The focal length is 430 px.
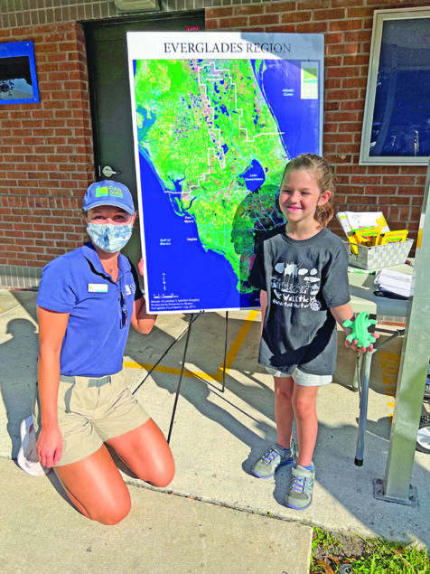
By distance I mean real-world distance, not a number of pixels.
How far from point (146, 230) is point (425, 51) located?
3383 mm

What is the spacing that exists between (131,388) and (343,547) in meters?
1.99

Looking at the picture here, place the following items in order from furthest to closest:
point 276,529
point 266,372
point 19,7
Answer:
point 19,7
point 266,372
point 276,529

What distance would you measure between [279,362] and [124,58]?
14.2 ft

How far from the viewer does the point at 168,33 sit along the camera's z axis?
7.99 feet

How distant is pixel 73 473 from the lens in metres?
2.22

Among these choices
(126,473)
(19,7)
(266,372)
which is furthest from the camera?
(19,7)

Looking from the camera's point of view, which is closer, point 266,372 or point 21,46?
point 266,372

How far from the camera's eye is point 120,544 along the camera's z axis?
215 cm

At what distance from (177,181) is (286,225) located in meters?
0.74

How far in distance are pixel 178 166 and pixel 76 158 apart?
10.4 ft

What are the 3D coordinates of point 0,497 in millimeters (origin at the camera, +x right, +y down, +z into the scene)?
(-1215, 1192, 2439)

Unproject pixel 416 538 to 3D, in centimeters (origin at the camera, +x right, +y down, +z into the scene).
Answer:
(103, 128, 219)

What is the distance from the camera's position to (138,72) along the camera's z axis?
2457 millimetres

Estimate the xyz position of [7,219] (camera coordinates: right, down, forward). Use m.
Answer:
(-2.80, -0.92, 5.82)

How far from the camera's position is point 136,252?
5.64m

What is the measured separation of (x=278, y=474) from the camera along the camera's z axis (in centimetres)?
264

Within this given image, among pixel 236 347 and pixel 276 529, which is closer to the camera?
pixel 276 529

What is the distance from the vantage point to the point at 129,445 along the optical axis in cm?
252

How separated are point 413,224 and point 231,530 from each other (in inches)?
140

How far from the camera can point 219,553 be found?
82.6 inches

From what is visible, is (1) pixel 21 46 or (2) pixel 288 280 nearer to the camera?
(2) pixel 288 280

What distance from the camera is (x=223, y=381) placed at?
3396 mm
